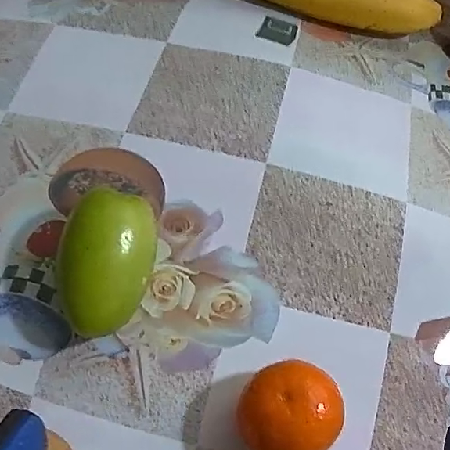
Q: distance between the orange at pixel (292, 412) and the green fruit at pixel (105, 263), in cm? Number only. 7.9
Depth to the orange at pixel (292, 412), please. Use cm. Number only. 14.9
What's the span of the green fruit at pixel (105, 263) along its longest direction, in cm? Number only. 5.2
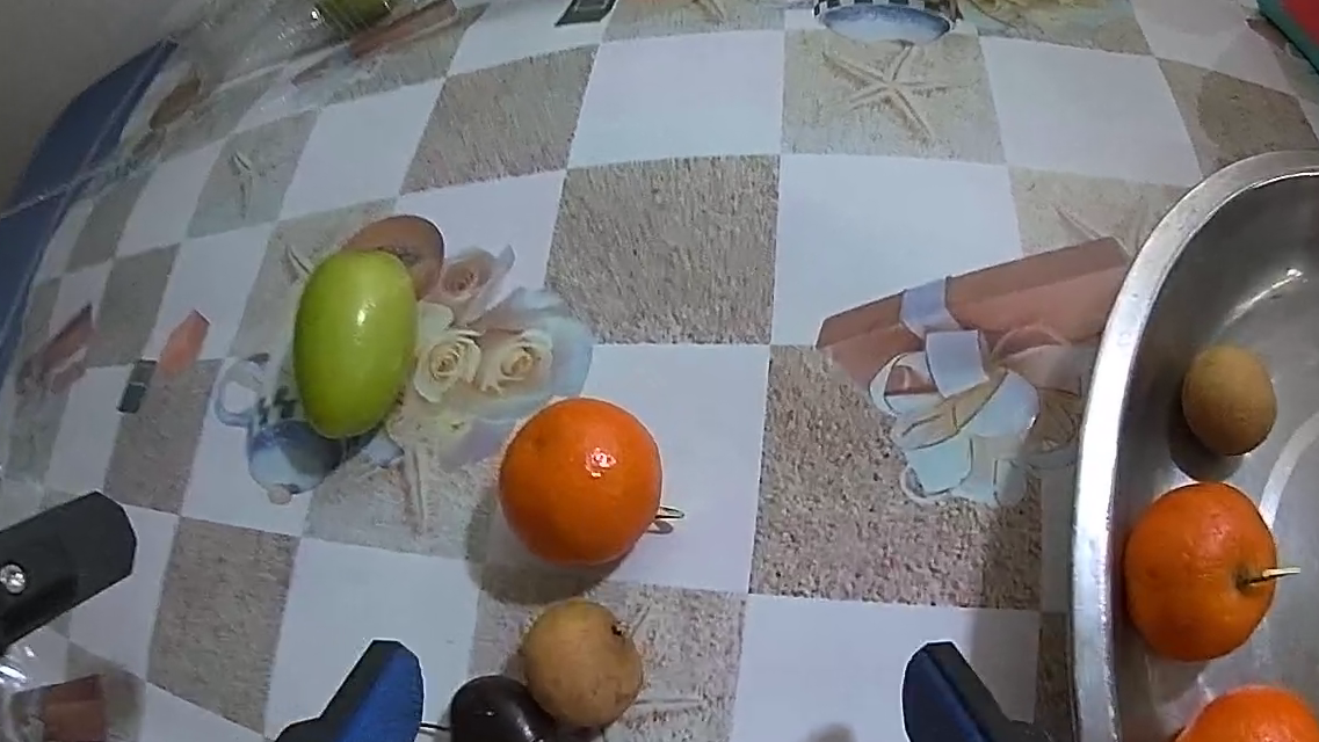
Q: distance between the small brown fruit at pixel (579, 655) and the green fruit at pixel (354, 326), in cm? Number only. 10.7
Depth to the small brown fruit at pixel (579, 655), please. Use cm. Number only. 13.9
